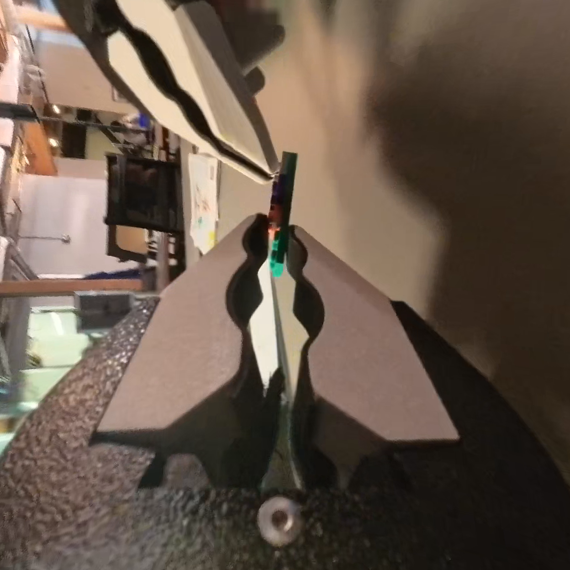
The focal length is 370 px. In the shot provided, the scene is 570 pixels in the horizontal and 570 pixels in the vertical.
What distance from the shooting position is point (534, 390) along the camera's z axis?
9.0 cm

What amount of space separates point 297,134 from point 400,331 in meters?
0.160

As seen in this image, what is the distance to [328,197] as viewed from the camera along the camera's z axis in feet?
0.586

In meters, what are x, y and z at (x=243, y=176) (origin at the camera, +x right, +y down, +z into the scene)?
(-0.037, -0.097, 0.320)

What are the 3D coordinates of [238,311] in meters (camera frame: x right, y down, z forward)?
(-0.012, 0.006, 0.097)

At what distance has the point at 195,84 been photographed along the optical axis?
13.3 cm

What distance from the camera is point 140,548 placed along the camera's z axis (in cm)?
4.8

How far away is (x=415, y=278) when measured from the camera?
0.126 meters

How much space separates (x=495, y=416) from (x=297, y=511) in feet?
0.136

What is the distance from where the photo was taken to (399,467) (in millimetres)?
63

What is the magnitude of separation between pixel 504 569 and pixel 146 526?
46 millimetres

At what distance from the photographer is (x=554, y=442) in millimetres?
87

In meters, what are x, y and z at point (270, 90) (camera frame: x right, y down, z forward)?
(-0.010, -0.138, 0.250)

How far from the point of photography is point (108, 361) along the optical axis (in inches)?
3.06

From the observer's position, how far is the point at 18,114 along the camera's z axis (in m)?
2.775
